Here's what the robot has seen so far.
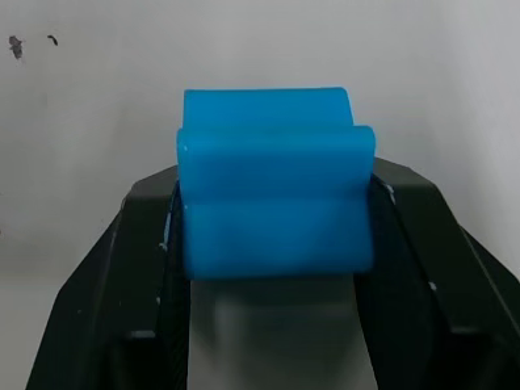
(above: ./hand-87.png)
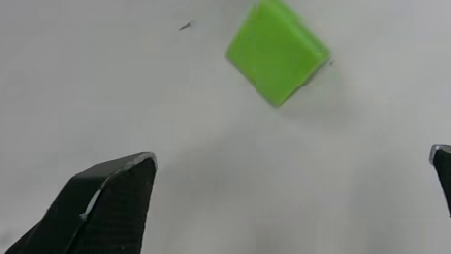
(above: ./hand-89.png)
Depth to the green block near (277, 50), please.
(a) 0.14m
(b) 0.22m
a

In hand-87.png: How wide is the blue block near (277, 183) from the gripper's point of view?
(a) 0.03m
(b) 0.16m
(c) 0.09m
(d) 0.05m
a

